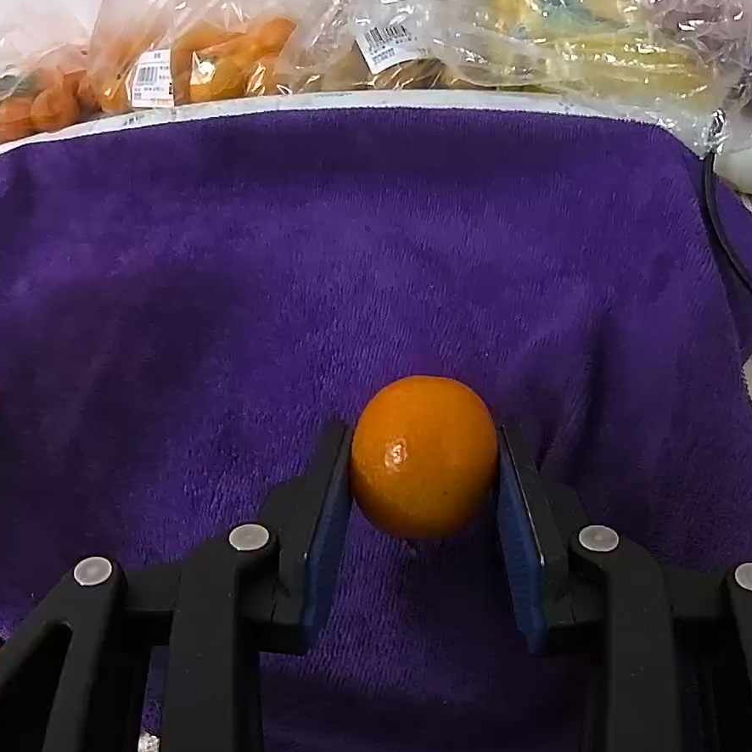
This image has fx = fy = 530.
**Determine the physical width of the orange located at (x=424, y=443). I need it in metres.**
0.030 metres.

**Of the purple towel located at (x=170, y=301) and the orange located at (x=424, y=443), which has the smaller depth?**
The orange.

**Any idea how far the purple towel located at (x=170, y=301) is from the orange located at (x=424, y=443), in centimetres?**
13.3 centimetres.

